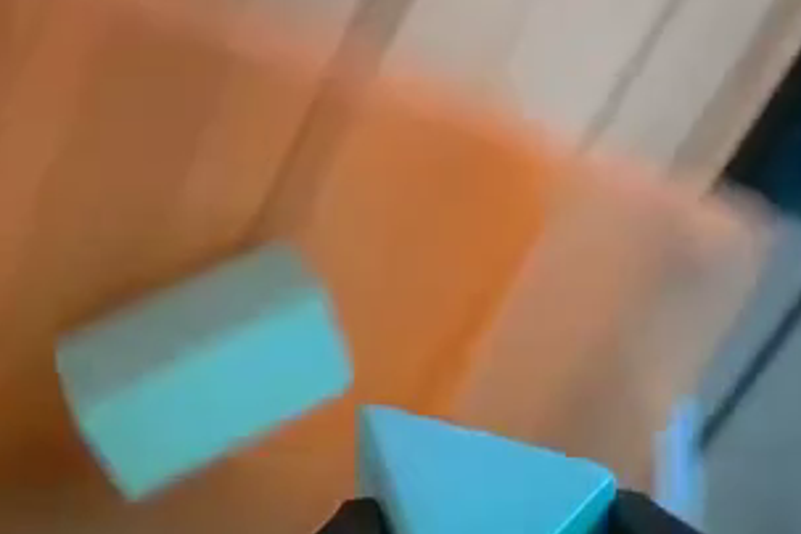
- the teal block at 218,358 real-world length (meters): 0.062
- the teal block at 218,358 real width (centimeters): 4.2
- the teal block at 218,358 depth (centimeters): 19.6
